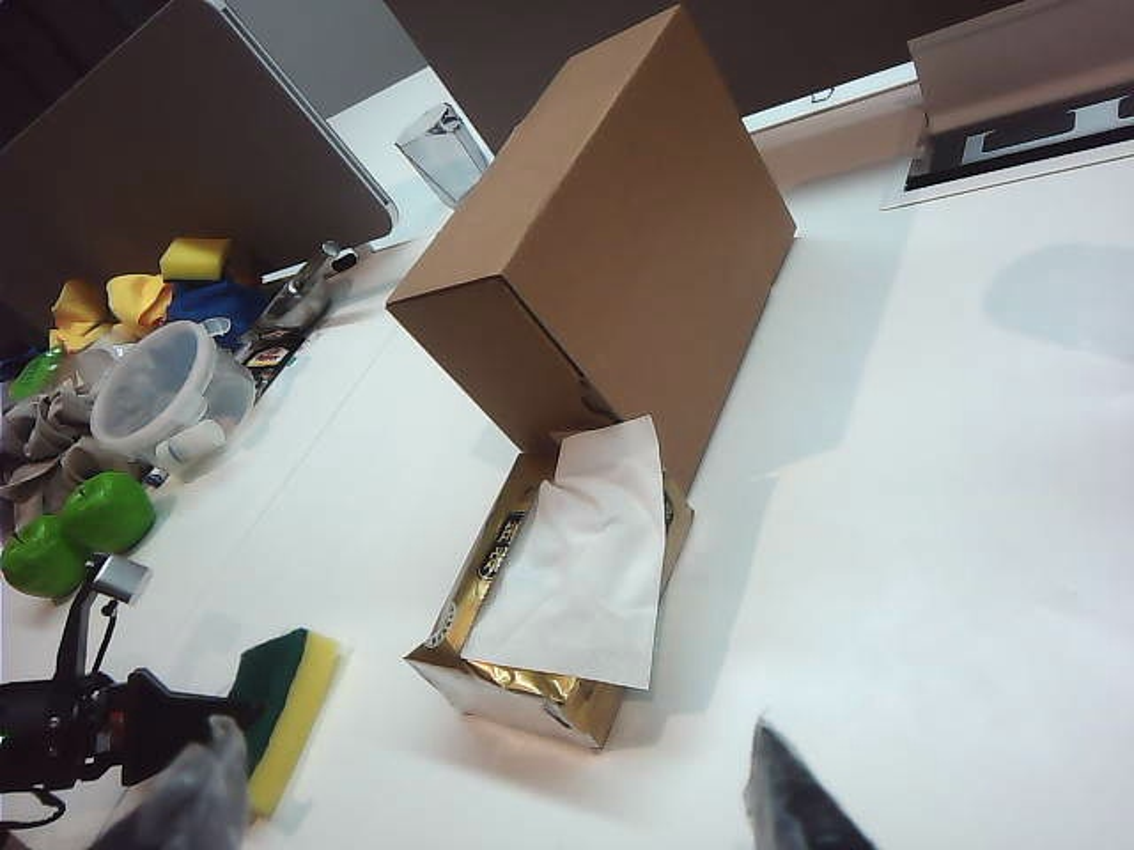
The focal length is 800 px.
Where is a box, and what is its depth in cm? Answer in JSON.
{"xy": [589, 293], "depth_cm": 39.1}
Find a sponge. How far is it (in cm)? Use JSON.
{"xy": [190, 257], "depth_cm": 108.0}
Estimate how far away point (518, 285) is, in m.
0.36
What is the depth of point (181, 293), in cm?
111.0
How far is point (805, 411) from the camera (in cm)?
44.6
